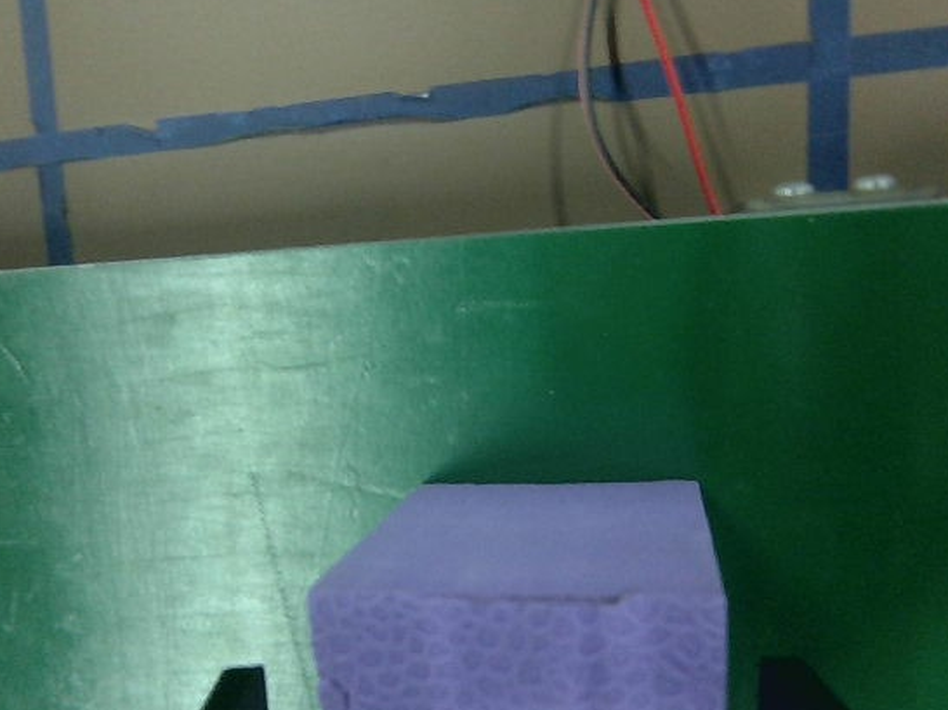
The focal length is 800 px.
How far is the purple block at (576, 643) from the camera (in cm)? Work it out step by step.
Actual span ≈ 6.4 cm
Endpoints: (313, 643), (728, 643)
Span in the image = 728 - 313 = 415 px
Distance from the camera = focal length * actual span / span in the image = 800 * 6.4 / 415 = 12.3 cm
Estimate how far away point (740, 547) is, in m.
0.166
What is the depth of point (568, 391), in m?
0.170
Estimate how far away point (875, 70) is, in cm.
20.6
